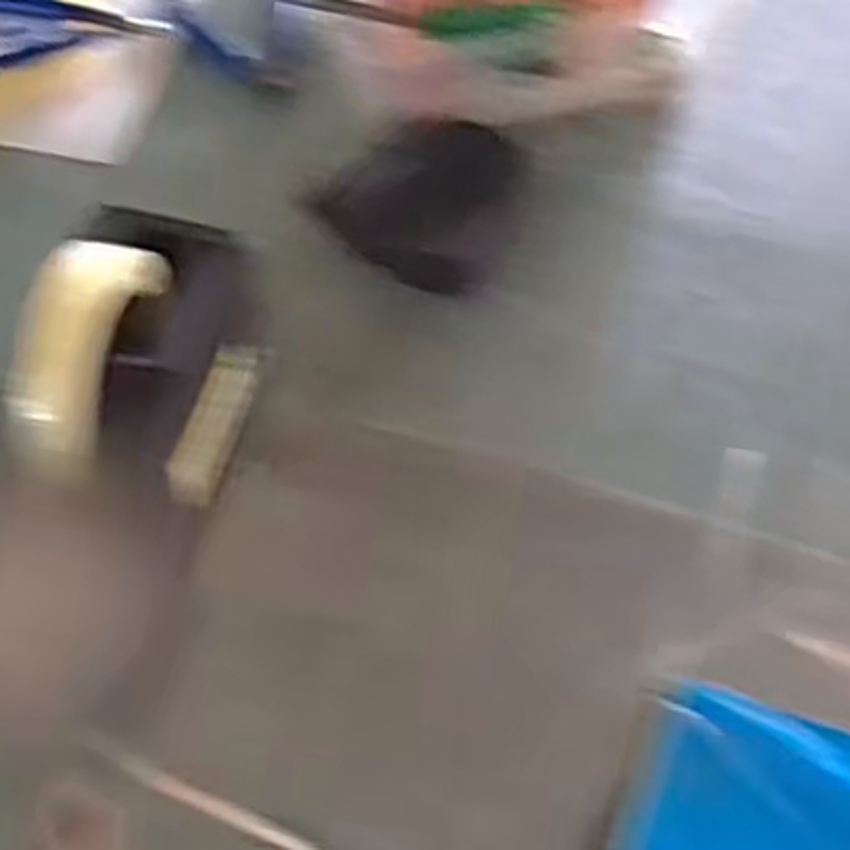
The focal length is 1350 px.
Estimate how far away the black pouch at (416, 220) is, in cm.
69.4
